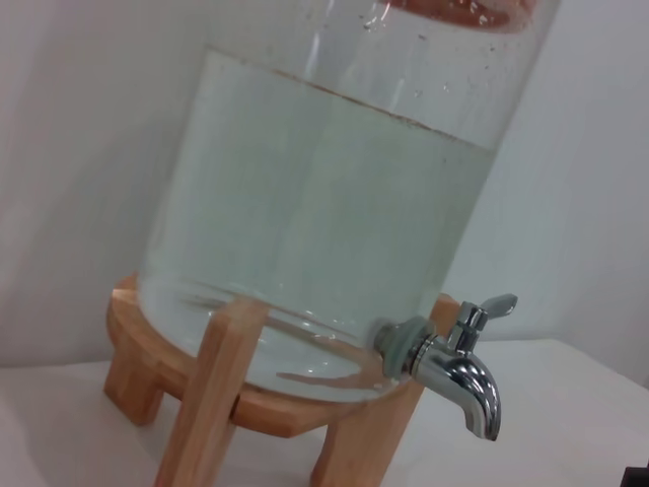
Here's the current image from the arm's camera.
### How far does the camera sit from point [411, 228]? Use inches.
10.5 inches from the camera.

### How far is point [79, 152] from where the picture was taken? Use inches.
It's 14.4 inches away.

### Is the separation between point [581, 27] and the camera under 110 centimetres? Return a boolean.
True

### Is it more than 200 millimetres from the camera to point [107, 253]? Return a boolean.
True

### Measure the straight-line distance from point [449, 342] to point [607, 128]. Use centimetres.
My estimate is 53.6 centimetres.

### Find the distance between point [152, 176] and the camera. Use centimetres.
It's roughly 39.8 centimetres from the lens.

